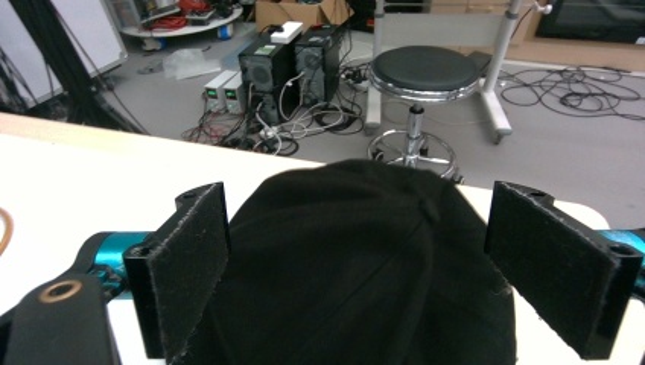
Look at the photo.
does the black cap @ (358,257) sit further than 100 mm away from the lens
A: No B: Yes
B: Yes
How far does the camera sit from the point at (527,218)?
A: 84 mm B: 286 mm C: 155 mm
A: 84 mm
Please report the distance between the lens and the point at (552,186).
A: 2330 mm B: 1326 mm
B: 1326 mm
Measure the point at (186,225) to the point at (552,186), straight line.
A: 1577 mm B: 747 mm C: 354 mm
A: 1577 mm
